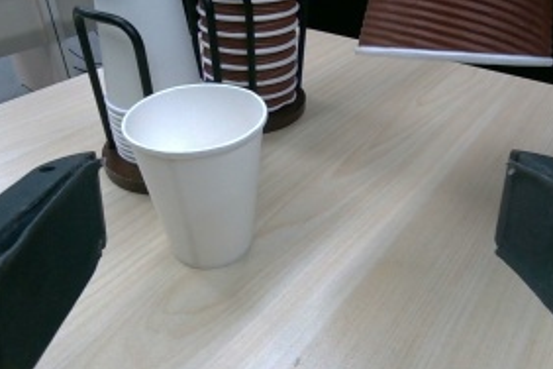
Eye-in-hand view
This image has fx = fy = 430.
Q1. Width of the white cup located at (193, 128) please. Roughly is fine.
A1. 6 cm

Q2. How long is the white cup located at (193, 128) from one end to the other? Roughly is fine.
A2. 11 cm

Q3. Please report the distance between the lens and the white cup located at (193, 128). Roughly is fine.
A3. 26 cm

